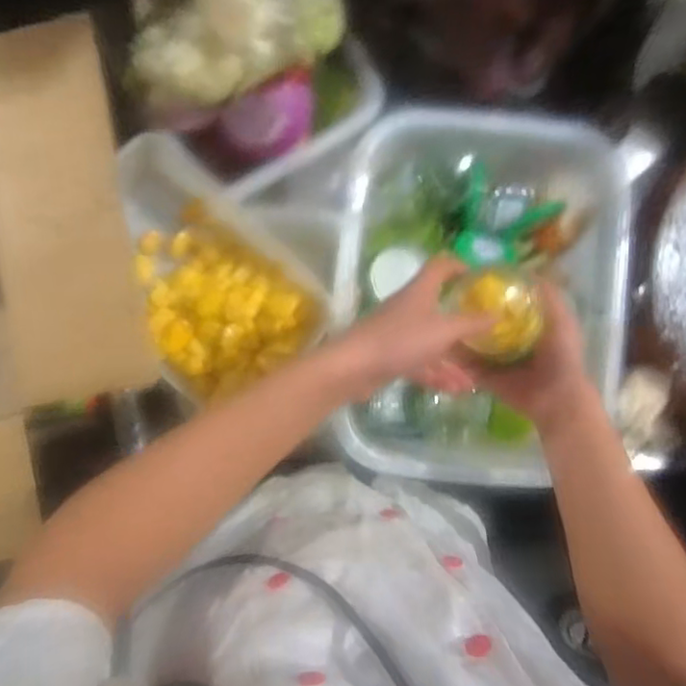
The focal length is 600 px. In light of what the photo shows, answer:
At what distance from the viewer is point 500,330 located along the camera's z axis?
48.7 cm

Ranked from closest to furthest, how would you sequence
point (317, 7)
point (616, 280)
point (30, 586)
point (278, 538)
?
point (30, 586), point (278, 538), point (317, 7), point (616, 280)

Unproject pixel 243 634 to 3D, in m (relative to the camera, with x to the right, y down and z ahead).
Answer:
(-0.061, 0.179, 0.355)

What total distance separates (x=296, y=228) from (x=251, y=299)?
0.295 feet

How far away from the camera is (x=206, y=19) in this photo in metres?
0.55

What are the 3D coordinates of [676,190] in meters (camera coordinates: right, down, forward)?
(0.385, -0.172, 0.717)

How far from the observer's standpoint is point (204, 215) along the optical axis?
2.119 ft

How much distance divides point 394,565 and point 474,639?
0.262 feet

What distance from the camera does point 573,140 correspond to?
67.1 centimetres

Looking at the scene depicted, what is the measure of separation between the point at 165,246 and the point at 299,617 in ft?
1.38

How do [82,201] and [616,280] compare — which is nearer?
[82,201]

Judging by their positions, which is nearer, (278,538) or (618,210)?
(278,538)

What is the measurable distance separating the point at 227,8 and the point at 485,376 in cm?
40.1

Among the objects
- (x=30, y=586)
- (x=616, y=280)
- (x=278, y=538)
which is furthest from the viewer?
(x=616, y=280)

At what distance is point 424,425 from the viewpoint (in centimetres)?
71.9

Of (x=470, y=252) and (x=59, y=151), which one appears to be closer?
(x=59, y=151)

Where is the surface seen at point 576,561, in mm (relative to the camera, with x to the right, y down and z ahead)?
(197, 186, 498)

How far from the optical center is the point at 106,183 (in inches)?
19.32

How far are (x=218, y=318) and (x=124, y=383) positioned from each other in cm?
15.4

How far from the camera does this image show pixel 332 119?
683 mm

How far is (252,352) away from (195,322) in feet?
0.22

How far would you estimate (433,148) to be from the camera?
2.195ft

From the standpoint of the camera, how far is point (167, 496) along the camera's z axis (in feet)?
1.24
